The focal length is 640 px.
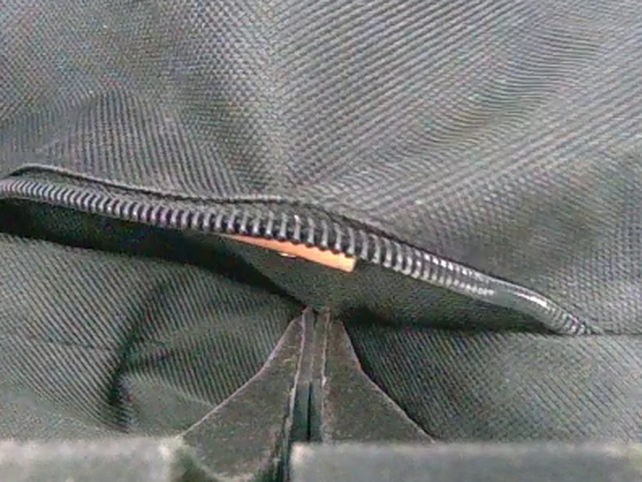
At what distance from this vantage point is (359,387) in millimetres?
104

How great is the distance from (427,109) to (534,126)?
0.021 meters

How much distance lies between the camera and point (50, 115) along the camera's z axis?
0.475ft

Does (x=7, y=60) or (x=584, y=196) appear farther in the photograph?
(x=7, y=60)

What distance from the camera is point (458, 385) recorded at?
0.135 meters

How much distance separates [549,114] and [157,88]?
0.260 ft

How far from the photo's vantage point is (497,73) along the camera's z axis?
4.95 inches

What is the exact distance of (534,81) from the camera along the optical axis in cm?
12.6

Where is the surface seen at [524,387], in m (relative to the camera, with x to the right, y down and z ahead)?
(0.042, 0.030, 0.129)

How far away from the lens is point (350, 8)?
119mm

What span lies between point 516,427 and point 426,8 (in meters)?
0.086

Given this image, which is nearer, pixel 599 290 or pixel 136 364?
pixel 599 290

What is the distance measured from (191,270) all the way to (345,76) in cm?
5.9

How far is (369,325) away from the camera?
0.146 meters

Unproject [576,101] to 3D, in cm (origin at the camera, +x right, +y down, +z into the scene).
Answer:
(5.1, -2.8, 12.4)

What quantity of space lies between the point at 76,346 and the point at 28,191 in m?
0.037

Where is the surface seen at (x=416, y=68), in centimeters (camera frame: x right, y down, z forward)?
(1.8, -3.3, 12.2)

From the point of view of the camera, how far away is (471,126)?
0.402 ft

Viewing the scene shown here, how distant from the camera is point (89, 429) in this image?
15.0 centimetres

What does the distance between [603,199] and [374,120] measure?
49mm

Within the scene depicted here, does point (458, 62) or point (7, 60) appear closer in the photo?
point (458, 62)
